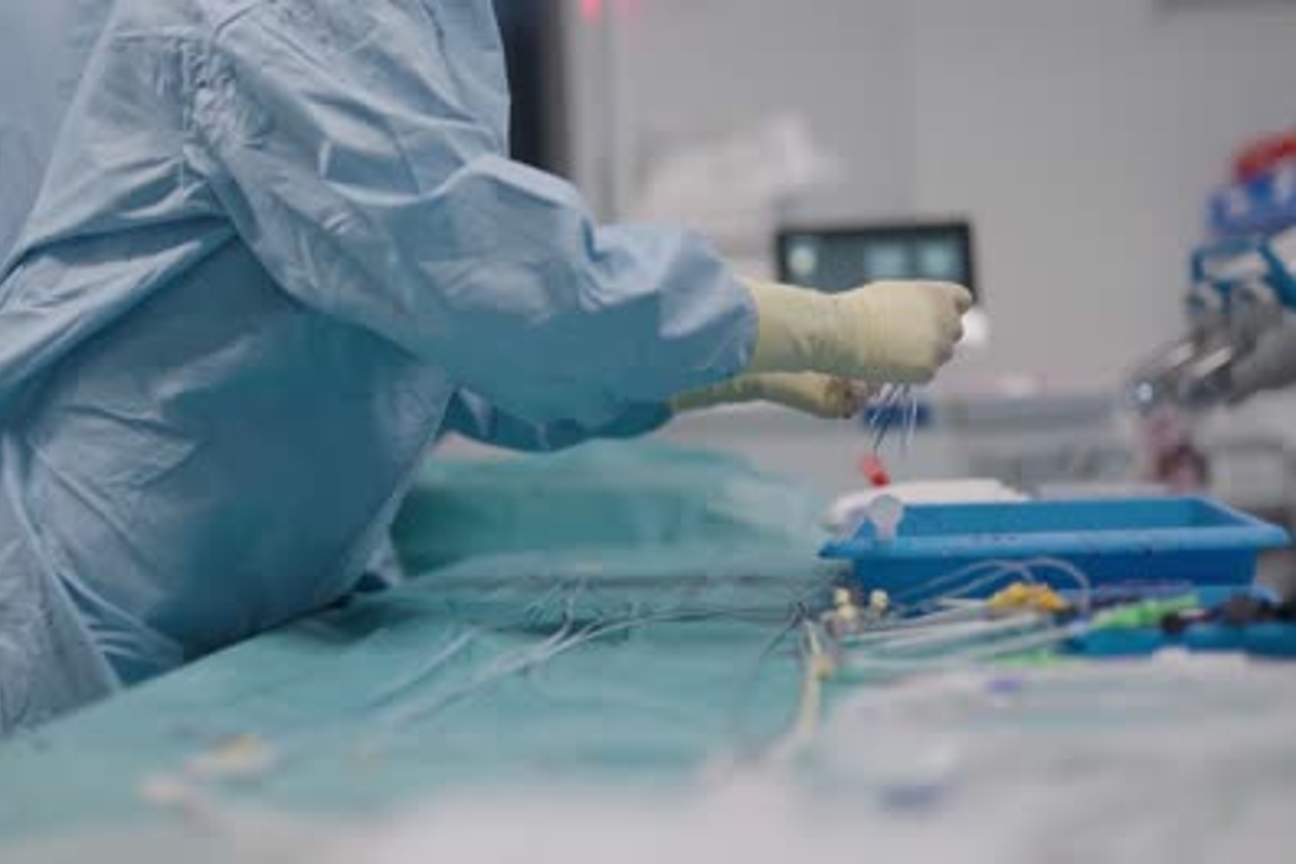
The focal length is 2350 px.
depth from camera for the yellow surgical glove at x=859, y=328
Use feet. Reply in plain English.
Around 6.2 feet.
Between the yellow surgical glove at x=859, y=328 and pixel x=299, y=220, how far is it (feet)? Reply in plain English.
About 1.5 feet apart.
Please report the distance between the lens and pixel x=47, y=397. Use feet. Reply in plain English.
Depth: 6.1 feet.
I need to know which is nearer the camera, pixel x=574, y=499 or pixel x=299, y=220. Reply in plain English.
Pretty sure it's pixel x=299, y=220.
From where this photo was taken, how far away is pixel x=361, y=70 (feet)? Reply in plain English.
Estimated at 5.8 feet.
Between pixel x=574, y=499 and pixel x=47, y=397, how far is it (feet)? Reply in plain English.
2.8 feet or so.
